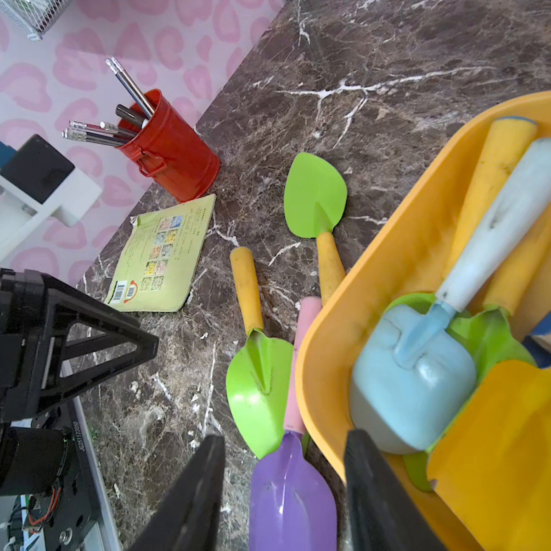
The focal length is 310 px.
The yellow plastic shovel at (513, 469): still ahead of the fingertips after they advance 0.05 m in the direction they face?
no
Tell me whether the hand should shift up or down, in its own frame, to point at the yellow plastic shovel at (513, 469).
down
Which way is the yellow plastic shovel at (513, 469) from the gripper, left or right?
right
